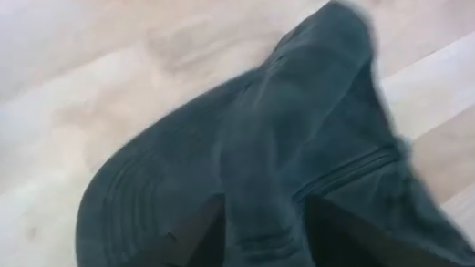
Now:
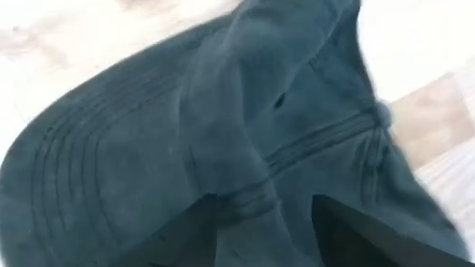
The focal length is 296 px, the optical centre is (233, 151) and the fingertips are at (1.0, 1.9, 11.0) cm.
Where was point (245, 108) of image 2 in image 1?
[277, 159]
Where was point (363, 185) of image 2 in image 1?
[388, 215]
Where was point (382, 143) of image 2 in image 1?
[403, 175]
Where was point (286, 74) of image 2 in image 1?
[312, 125]
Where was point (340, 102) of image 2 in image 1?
[361, 140]
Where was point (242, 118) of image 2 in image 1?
[274, 168]
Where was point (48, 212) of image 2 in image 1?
[117, 248]
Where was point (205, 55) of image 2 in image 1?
[240, 112]
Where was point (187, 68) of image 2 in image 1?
[225, 122]
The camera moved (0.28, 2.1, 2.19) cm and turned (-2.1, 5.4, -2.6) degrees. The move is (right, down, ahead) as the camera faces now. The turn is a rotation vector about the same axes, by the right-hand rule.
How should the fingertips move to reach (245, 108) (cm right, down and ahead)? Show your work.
Match in image 1: (277, 159)
Lens distortion: small
With the camera's turn undone = (277, 159) rotated by (2.1, -5.4, 2.6) degrees = (249, 149)
Disparity in y = 149 - 108 = 41 px
Pixels from centre = 149 - 151 = -2 px
Depth = (focal length · move down - pixels from centre · move ahead) / disparity = (296 · 2.1 - (-2) · 2.19) / 41 = (621.6 - (-4.38)) / 41 = 625.98 / 41 = 15.3 cm
Right of the camera = (x - centre x) · depth / focal length = (245 - 233) · 15.3 / 296 = 0.6 cm
Down from the camera = (y - centre y) · depth / focal length = (108 - 151) · 15.3 / 296 = -2.2 cm
Offset = (right, down, depth) - fingertips = (0.6, -2.2, 15.3) - (1.0, 1.9, 11.0) = (-0.4, -4.1, 4.3) cm
Between the fingers? no
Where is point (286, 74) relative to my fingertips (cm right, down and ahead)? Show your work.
Match in image 1: (312, 125)
Lens distortion: small
With the camera's turn undone = (312, 125) rotated by (2.1, -5.4, 2.6) degrees = (284, 118)
Disparity in y = 118 - 74 = 44 px
Pixels from centre = 118 - 151 = -33 px
Depth = (focal length · move down - pixels from centre · move ahead) / disparity = (296 · 2.1 - (-33) · 2.19) / 44 = (621.6 - (-72.27)) / 44 = 693.87 / 44 = 15.8 cm
Right of the camera = (x - centre x) · depth / focal length = (286 - 233) · 15.8 / 296 = 2.8 cm
Down from the camera = (y - centre y) · depth / focal length = (74 - 151) · 15.8 / 296 = -4.1 cm
Offset = (right, down, depth) - fingertips = (2.8, -4.1, 15.8) - (1.0, 1.9, 11.0) = (1.8, -6.0, 4.8) cm
Between the fingers? no
